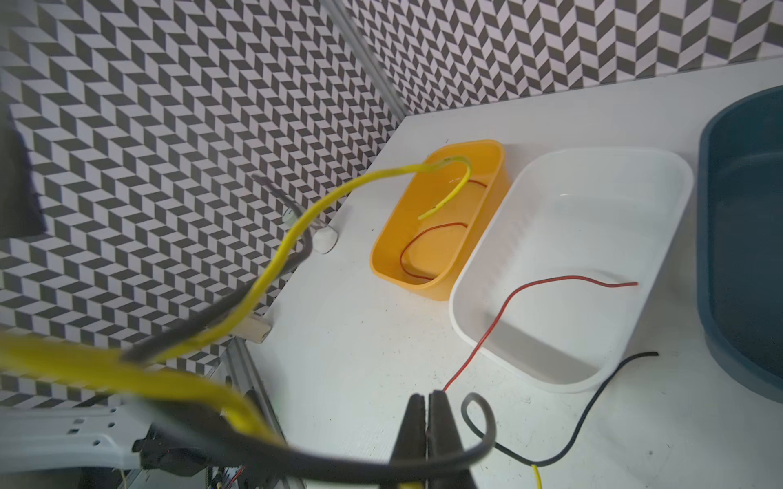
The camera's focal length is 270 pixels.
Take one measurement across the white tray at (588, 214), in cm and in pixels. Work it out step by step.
Physical span ≈ 17.5 cm
Edge pixels: (492, 220), (650, 289)
Span in pixels = √((650 − 492)² + (289 − 220)²) = 172 px
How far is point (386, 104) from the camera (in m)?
0.831
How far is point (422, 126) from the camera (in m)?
0.747
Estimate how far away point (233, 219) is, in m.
0.644
